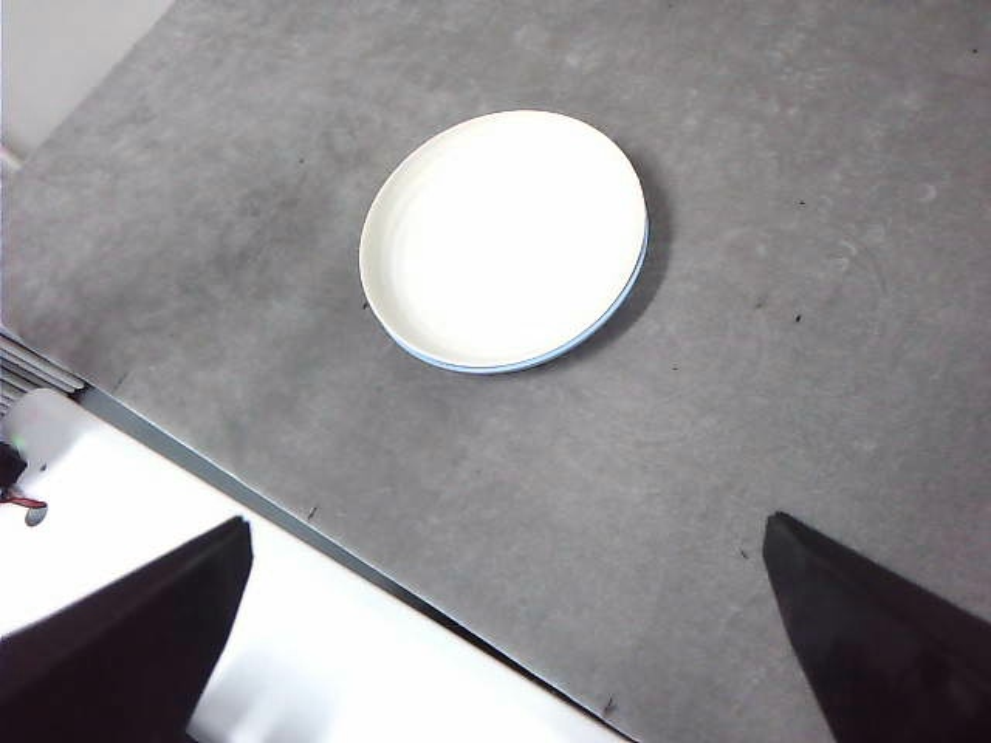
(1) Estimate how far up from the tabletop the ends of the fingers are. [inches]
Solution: 11.1
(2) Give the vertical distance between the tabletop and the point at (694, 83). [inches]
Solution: 0.0
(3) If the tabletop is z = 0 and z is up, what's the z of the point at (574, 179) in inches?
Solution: 0.6
